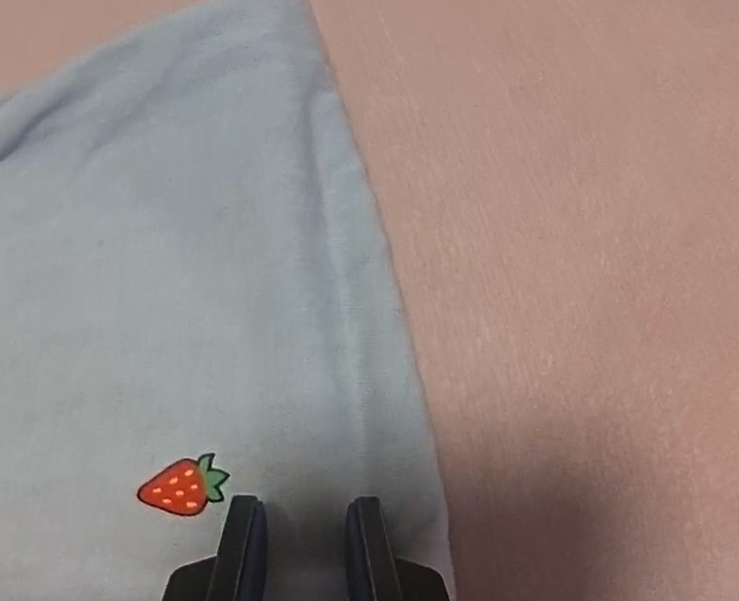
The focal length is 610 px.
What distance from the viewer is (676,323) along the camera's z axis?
136mm

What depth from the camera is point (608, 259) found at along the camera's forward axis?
145 mm

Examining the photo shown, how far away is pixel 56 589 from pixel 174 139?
0.387 feet

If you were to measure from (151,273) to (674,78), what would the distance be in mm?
169

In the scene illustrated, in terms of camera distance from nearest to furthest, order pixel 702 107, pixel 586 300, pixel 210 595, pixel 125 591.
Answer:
pixel 210 595 → pixel 125 591 → pixel 586 300 → pixel 702 107

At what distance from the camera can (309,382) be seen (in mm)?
133

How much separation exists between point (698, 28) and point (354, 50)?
0.13 m

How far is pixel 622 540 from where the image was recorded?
0.378ft

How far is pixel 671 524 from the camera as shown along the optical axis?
11.6cm

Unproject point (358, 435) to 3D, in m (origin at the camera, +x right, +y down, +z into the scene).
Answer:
(-0.002, 0.028, 0.127)

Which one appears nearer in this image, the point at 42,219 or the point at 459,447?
the point at 459,447

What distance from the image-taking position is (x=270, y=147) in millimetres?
154

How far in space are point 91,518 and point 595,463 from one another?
0.11 metres

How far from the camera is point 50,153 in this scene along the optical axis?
160 mm

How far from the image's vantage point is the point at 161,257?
0.481 ft

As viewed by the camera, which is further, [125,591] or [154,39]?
[154,39]

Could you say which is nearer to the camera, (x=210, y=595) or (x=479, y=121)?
(x=210, y=595)

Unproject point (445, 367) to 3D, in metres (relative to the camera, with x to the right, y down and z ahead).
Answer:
(0.017, 0.015, 0.136)

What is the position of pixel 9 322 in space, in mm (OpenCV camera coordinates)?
(-95, 4, 143)

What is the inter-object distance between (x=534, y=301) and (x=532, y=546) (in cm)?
5.6

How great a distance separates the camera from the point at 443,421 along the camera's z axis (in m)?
0.13

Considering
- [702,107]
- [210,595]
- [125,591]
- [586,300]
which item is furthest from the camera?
[702,107]
